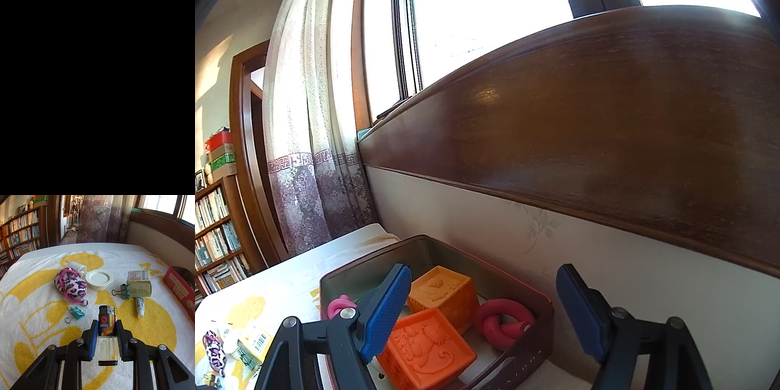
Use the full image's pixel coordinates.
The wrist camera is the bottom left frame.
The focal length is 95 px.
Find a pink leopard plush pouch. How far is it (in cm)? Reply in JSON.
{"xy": [72, 286], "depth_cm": 16.6}
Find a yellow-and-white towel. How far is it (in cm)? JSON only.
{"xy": [28, 284], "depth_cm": 19.7}
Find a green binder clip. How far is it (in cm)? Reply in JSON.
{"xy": [125, 292], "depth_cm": 19.6}
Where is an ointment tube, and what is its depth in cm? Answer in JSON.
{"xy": [140, 308], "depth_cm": 17.8}
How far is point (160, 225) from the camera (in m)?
0.39
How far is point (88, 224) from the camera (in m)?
0.57
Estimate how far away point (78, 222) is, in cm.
280.6
